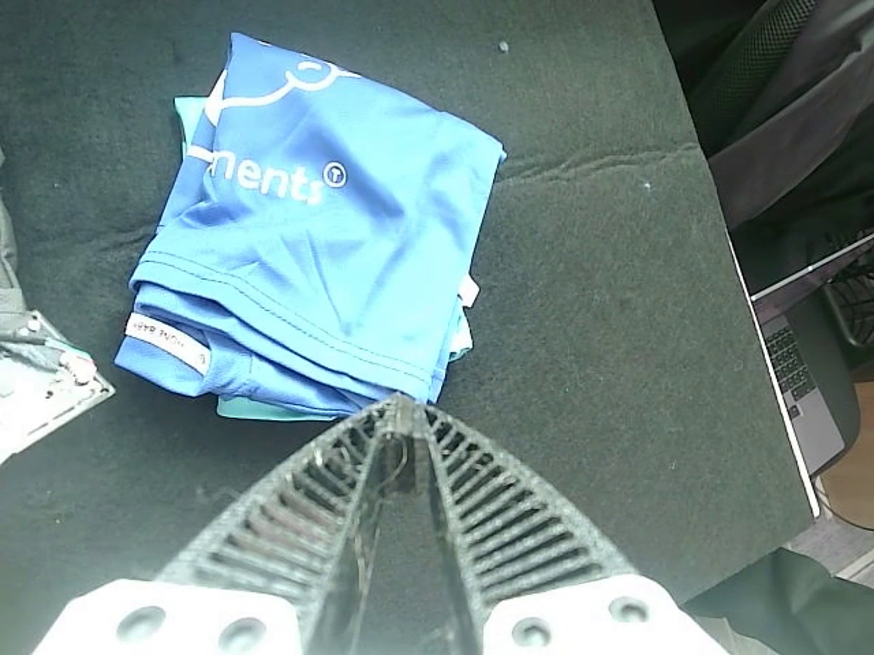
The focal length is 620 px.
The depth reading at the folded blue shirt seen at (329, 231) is 0.324 metres.
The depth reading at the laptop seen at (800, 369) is 0.928 metres.
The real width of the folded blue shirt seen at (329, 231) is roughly 0.171 metres.
